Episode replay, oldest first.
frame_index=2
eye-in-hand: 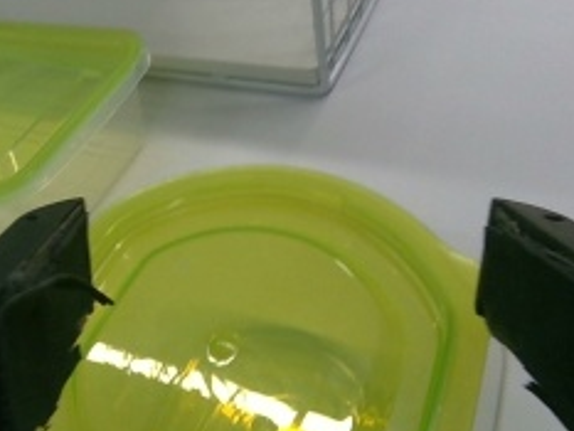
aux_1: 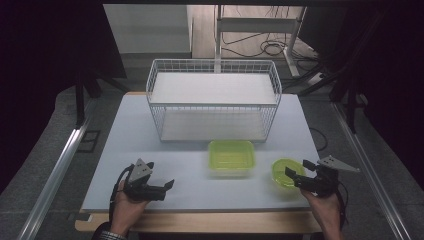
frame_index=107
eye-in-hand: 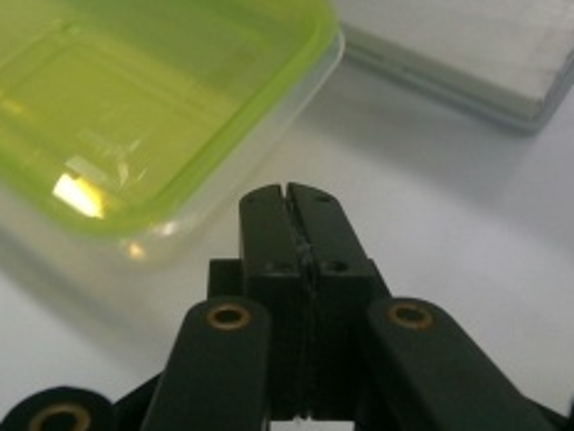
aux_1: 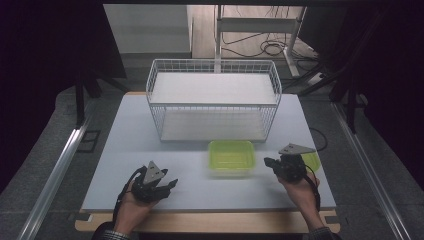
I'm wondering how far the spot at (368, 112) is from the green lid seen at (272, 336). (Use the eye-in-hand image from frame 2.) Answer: approx. 0.126 metres
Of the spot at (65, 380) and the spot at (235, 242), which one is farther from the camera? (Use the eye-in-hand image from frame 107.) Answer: the spot at (235, 242)
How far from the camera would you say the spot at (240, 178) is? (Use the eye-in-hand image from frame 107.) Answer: approx. 0.190 metres
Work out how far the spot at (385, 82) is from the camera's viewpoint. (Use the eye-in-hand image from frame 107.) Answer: approx. 0.218 metres
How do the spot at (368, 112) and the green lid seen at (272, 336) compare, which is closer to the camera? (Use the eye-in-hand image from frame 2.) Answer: the green lid seen at (272, 336)
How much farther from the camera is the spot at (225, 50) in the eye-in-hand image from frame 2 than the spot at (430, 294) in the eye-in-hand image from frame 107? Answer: 0.103 metres
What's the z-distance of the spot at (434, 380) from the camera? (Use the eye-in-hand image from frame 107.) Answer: approx. 0.062 metres
